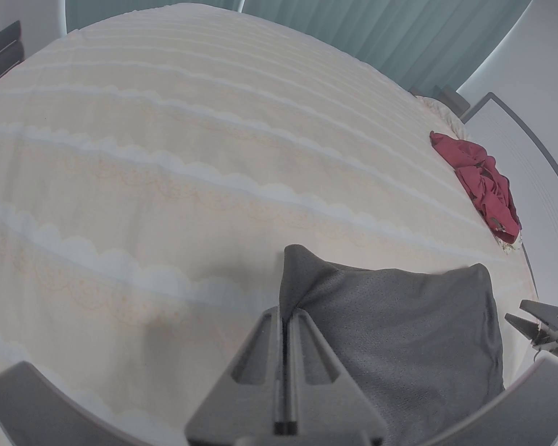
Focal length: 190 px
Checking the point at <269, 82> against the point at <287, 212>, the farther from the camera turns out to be the point at <269, 82>.
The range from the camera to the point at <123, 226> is 8.9 centimeters.
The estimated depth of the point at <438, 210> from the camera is 23.0 centimeters.
